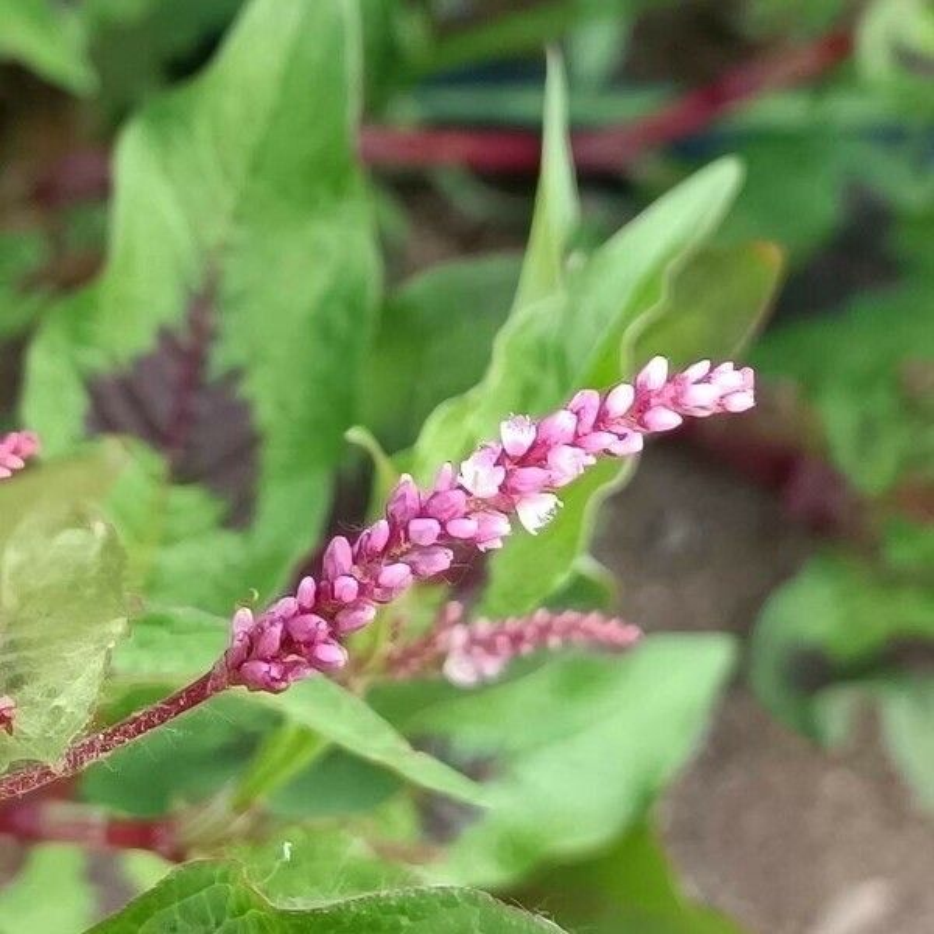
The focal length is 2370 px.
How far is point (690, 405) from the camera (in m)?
0.104
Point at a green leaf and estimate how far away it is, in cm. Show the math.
Position in the image: (525, 305)
Opposite edges: (425, 477), (559, 59)
Size in the image = √((559 - 425)² + (477 - 59)²) = 439 px
Real size ≈ 2.5 cm
Depth = focal length · real size / size in the image = 2370 · 2.5 / 439 = 13.5 cm
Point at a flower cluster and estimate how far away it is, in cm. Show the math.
Position in the image: (467, 516)
Opposite edges: (224, 670), (733, 366)
Size in the image = √((733 - 224)² + (670 - 366)²) = 593 px
Real size ≈ 2.6 cm
Depth = focal length · real size / size in the image = 2370 · 2.6 / 593 = 10.4 cm
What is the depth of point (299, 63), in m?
0.155
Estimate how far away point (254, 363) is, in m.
0.158
